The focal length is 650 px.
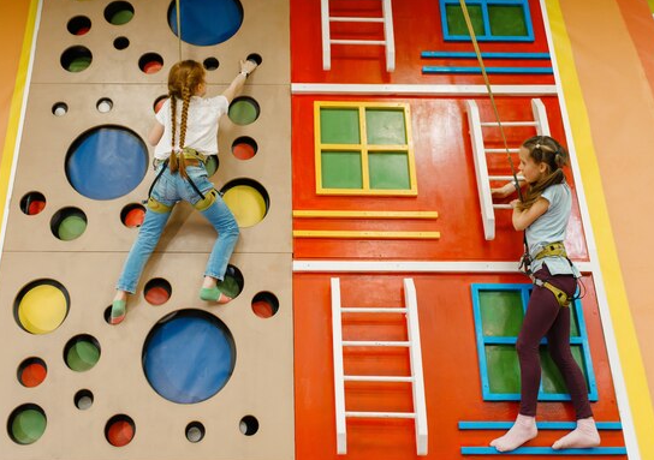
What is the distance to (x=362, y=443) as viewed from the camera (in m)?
2.58

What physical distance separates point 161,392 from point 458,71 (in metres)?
2.06

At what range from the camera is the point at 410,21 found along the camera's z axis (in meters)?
3.36

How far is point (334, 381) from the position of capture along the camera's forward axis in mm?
2606

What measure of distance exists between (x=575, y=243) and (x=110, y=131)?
7.30ft

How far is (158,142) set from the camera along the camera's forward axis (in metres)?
2.91

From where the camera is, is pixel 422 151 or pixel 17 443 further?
pixel 422 151

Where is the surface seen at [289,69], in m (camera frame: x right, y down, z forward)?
(-0.19, -0.79, 3.21)

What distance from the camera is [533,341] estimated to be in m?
2.62

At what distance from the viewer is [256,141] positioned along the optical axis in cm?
304

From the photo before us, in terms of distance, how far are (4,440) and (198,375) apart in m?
0.79

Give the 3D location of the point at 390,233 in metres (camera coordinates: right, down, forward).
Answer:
(0.28, 0.02, 2.92)

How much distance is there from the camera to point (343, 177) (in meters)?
3.02

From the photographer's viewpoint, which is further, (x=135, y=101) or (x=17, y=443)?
(x=135, y=101)

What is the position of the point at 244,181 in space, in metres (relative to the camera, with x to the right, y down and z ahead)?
(-0.38, -0.22, 3.00)

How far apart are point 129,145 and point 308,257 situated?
1026mm

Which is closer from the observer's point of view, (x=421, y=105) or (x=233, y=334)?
(x=233, y=334)

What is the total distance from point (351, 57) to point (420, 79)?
0.36m

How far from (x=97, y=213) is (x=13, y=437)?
0.99m

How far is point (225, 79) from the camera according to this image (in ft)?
10.3

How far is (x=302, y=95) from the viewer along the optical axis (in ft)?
10.4
